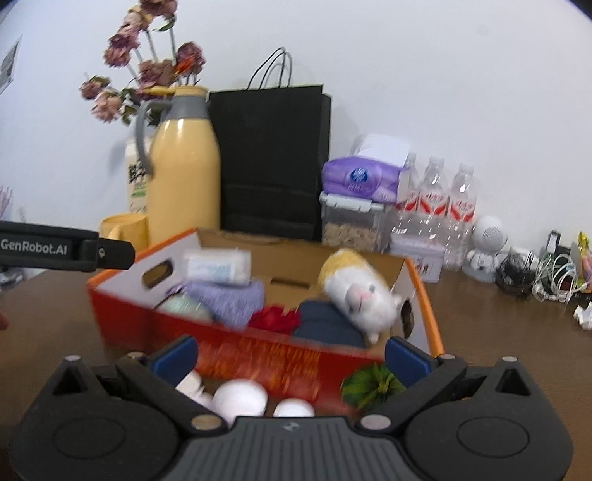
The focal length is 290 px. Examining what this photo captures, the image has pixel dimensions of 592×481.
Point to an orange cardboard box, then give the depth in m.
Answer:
[253, 356], 0.199 m

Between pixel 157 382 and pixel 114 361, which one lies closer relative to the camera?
pixel 157 382

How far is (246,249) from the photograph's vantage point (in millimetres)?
430

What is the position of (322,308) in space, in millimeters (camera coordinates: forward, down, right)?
(304, 72, 28)

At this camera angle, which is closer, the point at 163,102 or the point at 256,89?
the point at 163,102

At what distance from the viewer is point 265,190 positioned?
21.61 inches

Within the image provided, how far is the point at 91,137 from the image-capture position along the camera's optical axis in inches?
30.55

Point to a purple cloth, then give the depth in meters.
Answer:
(230,300), 0.297 meters

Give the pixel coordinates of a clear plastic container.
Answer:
(218, 266)

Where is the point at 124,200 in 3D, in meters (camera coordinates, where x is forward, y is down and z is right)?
(0.793, -0.139, -0.540)

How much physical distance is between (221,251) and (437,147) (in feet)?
1.571

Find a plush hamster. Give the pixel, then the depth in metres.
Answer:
(361, 292), 0.253 metres

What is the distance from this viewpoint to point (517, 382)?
0.204 ft

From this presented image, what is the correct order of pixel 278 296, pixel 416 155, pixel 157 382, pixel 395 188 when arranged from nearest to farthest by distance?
pixel 157 382 < pixel 278 296 < pixel 395 188 < pixel 416 155

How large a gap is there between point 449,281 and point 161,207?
537 mm

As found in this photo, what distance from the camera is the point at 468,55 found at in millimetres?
448

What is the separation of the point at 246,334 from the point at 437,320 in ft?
0.944

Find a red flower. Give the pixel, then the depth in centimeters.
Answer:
(274,318), 25.9 centimeters

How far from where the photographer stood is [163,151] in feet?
1.381

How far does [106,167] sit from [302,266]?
0.788 m

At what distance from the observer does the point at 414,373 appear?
0.312 feet

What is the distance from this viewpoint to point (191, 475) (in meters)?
0.035
